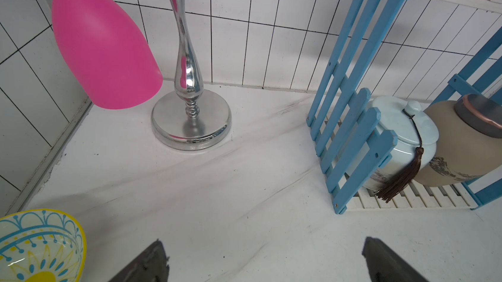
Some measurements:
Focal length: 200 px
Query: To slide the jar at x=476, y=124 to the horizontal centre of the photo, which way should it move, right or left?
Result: left
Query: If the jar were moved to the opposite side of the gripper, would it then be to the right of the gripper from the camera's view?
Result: no
